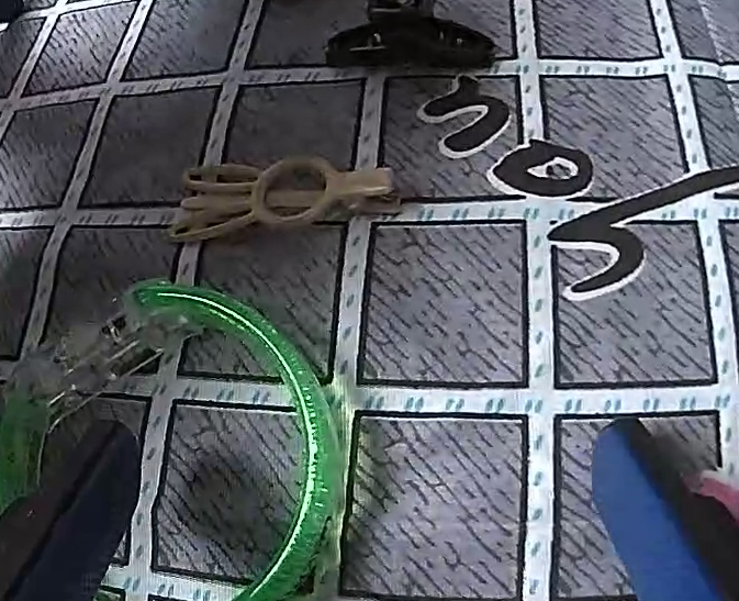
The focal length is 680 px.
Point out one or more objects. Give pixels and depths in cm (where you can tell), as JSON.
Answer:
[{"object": "beige clip", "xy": [283, 196], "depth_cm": 15.2}, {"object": "green bangle", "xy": [272, 470]}]

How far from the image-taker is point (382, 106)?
0.535 feet

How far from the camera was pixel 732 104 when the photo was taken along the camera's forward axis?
149 millimetres

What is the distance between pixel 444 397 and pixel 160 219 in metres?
0.081

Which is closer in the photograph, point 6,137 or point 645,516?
point 645,516

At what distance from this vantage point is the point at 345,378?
0.136 metres

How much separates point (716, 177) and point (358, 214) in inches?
3.34

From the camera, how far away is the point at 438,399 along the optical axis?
13.2 centimetres

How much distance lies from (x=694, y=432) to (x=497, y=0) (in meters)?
0.125

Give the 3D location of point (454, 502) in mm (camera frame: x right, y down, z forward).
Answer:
(16, 38, 123)

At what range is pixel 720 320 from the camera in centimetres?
12.8

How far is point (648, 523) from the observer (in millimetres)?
92

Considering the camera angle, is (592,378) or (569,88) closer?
(592,378)

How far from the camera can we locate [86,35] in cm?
19.5

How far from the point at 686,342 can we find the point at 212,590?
0.352ft

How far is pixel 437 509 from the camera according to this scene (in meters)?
0.123

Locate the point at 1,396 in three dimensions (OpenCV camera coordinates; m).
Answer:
(-0.089, 0.024, 0.146)

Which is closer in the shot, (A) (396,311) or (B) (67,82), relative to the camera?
(A) (396,311)
